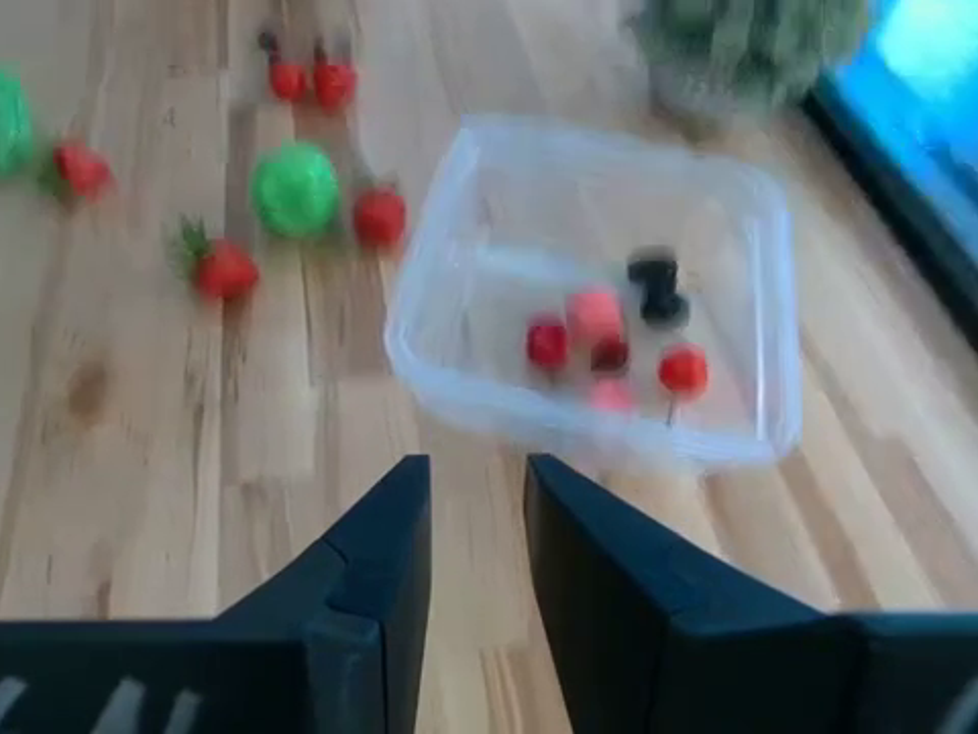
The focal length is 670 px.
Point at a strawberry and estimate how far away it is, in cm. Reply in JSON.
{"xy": [223, 268], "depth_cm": 34.5}
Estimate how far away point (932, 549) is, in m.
0.30
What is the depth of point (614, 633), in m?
0.07
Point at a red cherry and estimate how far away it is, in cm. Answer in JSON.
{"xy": [685, 374], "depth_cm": 33.0}
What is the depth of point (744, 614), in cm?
5.9
